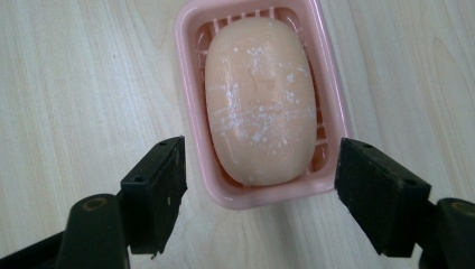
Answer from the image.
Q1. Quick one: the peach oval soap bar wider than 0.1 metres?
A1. no

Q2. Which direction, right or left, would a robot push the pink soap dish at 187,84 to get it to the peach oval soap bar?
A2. right

